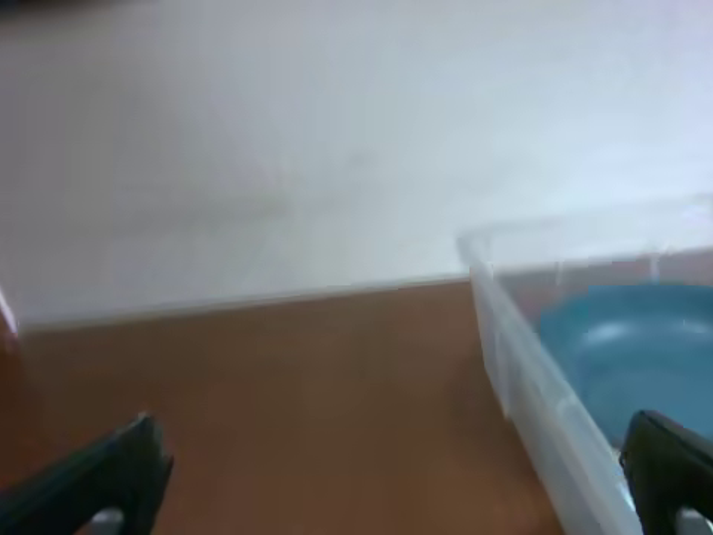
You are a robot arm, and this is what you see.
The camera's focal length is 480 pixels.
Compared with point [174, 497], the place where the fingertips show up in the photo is higher.
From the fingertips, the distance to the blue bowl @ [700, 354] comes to 38.5cm.
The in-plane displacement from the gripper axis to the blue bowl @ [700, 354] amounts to 24.5cm to the right and 16.2cm down.
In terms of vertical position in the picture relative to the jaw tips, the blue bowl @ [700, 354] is further up.
